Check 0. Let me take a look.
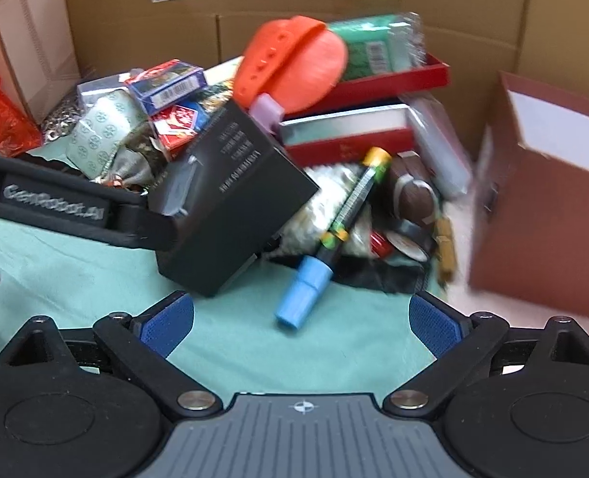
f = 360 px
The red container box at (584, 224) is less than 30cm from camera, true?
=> Yes
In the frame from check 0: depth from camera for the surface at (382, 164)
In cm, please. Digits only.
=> 24
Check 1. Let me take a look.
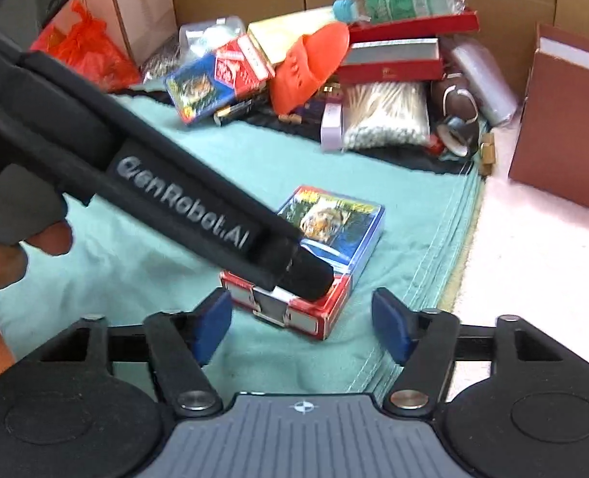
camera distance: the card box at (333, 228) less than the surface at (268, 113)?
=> Yes
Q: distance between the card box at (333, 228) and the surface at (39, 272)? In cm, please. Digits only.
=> 19
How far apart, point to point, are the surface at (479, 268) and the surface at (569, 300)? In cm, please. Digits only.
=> 6
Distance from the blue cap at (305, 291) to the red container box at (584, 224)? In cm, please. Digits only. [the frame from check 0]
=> 17
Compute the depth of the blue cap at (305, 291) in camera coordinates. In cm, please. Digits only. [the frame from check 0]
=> 21
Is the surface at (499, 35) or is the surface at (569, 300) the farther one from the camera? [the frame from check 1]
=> surface at (499, 35)
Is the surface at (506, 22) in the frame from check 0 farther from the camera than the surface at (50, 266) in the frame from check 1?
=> Yes
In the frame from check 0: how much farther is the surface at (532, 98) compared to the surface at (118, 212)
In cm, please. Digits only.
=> 15
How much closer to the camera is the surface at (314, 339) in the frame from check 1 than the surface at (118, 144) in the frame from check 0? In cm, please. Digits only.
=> 12
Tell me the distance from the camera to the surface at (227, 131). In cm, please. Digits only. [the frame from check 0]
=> 22
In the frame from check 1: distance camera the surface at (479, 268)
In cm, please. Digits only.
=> 18
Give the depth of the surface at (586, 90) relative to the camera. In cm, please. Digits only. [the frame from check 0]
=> 25
